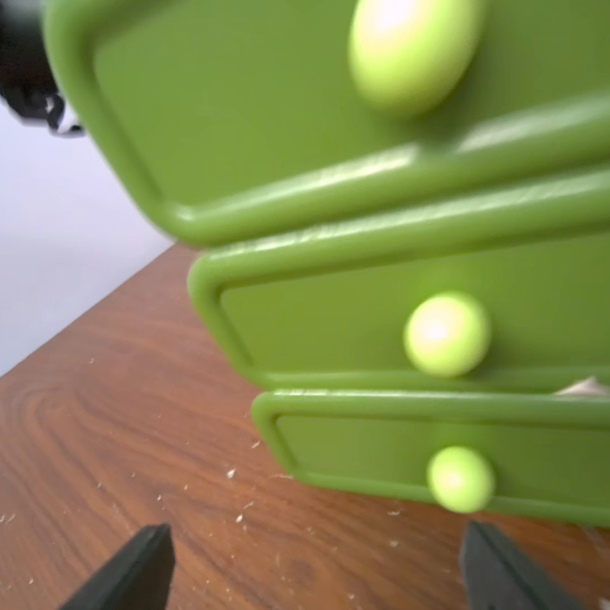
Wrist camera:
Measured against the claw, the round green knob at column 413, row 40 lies right.
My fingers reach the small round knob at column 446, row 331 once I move 41 millimeters right, 43 millimeters up and 30 millimeters forward.
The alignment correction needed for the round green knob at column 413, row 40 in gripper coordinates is 21 millimeters right and 103 millimeters up.
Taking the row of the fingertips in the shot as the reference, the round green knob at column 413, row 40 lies above it.
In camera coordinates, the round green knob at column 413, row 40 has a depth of 69 millimeters.
